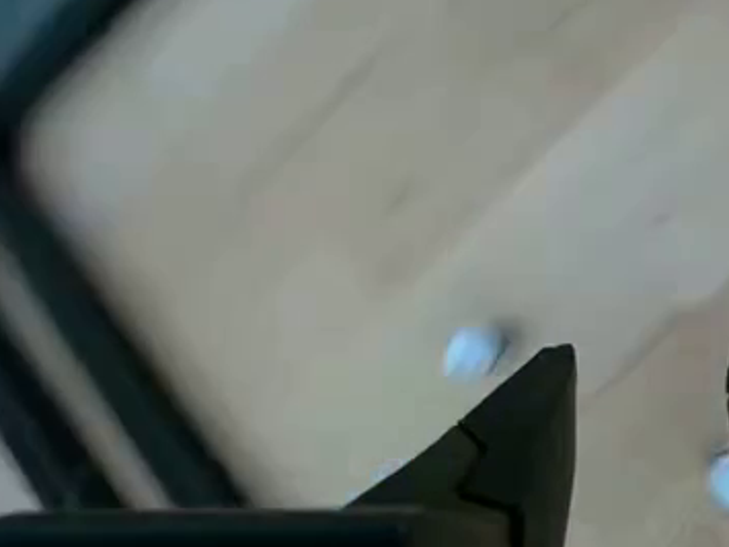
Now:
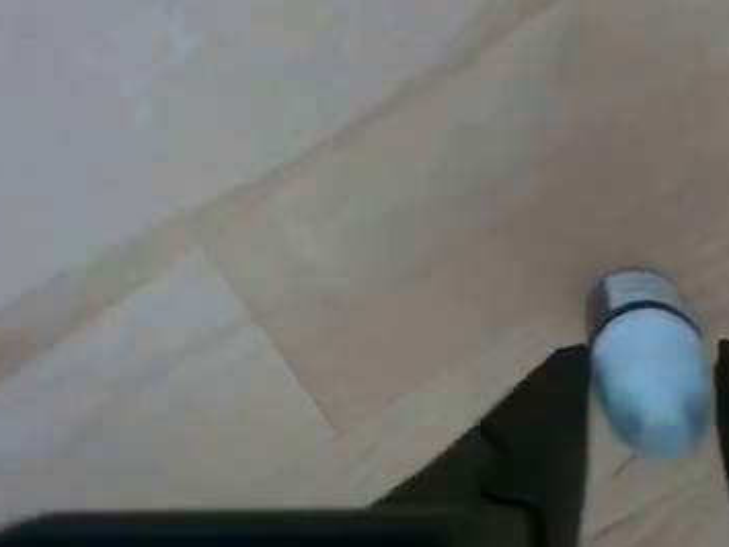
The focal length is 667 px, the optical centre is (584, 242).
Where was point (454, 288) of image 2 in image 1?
[645, 476]
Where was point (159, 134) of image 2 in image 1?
hidden
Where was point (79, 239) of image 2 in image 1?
hidden
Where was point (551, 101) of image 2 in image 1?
[673, 384]
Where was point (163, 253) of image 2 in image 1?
hidden
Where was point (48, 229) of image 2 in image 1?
hidden
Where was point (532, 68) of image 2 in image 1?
[663, 371]
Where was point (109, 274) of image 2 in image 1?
hidden
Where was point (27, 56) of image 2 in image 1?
[454, 401]
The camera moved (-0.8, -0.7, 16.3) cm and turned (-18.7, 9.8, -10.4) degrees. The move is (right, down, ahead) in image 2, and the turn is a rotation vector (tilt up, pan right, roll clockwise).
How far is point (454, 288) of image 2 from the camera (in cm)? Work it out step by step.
In image 1: (645, 476)
Lens distortion: small
Corrected for the turn = (645, 476) rotated by (18.7, -9.8, 10.4) degrees = (508, 247)
Parallax in x = 508 - 454 = 54 px
Pixels from centre = 508 - 584 = -76 px
Depth = (focal length * move right - pixels from centre * move ahead) / parallax = (667 * (-0.8) - (-76) * 16.3) / 54 = (-533.6 - (-1238.8)) / 54 = 705.2 / 54 = 13.1 cm
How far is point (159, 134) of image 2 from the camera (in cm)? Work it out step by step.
In image 1: hidden, so can't triangulate
Depth by eye: about 12.3 cm
